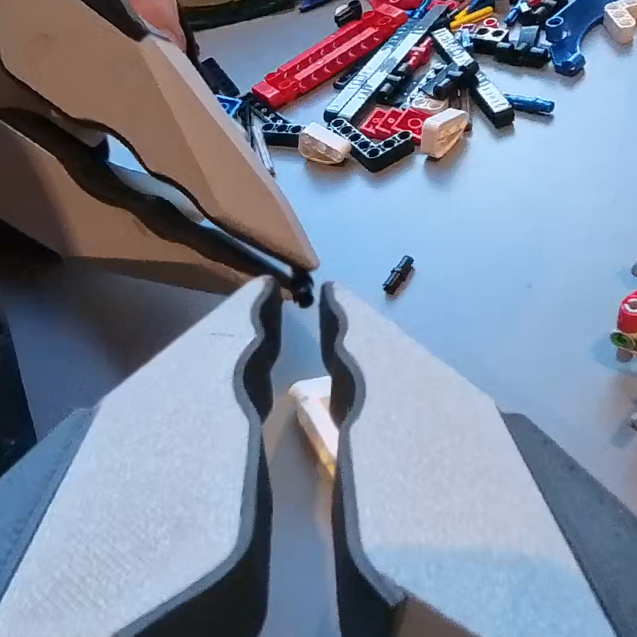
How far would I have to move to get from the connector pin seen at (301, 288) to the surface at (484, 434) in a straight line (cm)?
around 7.7 cm
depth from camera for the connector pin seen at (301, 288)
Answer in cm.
around 15.9 cm
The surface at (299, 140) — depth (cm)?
around 31.0 cm
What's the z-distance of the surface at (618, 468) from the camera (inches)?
around 7.1 in
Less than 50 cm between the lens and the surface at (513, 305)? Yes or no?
yes
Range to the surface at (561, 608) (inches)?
around 2.6 in
